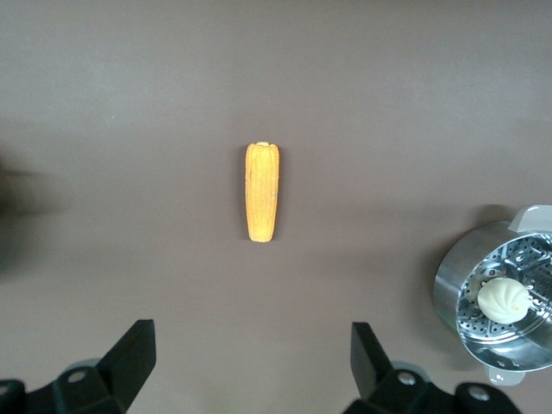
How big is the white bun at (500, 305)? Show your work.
Real size ≈ 8.0 cm
Opposite edges: (493, 321), (513, 279)
Size in the image = √((513 − 493)² + (321 − 279)²) = 47 px
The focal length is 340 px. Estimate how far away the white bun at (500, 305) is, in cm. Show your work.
Distance from the camera = focal length × real size / size in the image = 340 × 8.0 / 47 = 57.9 cm
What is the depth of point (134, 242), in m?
0.559
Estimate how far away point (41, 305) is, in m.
0.578
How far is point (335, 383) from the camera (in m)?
0.630
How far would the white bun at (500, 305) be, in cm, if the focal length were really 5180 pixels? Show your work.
Distance from the camera = focal length × real size / size in the image = 5180 × 8.0 / 47 = 881.7 cm
